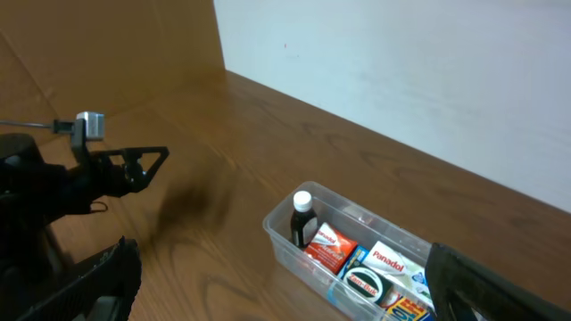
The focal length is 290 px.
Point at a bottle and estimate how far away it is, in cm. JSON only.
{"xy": [304, 218], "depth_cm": 49.6}
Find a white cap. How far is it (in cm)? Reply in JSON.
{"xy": [302, 197], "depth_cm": 48.5}
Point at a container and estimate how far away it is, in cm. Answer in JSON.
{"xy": [353, 221], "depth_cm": 50.7}
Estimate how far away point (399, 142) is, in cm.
75.8
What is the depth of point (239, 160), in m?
0.75
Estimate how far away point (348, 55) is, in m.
0.73
